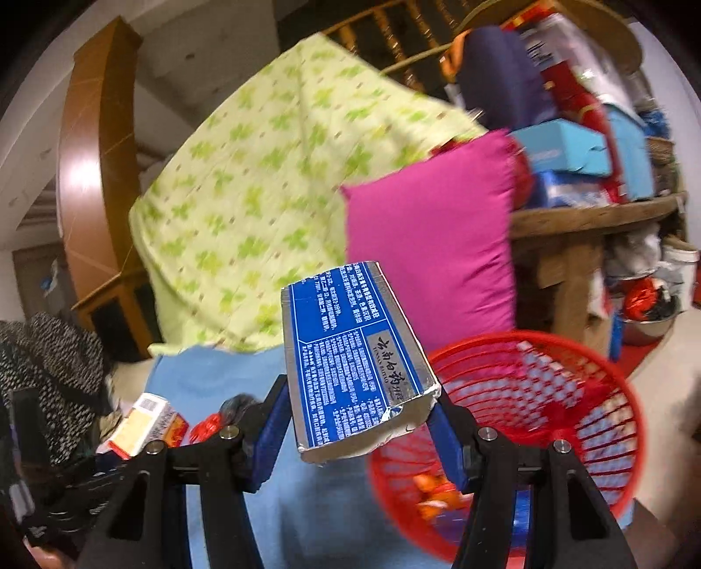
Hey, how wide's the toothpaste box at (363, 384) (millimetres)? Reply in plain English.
A gripper closing on the toothpaste box at (363, 384) needs an opening of about 54 mm.

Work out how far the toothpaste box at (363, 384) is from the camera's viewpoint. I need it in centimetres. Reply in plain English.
The toothpaste box at (363, 384) sits 9.6 cm from the camera.

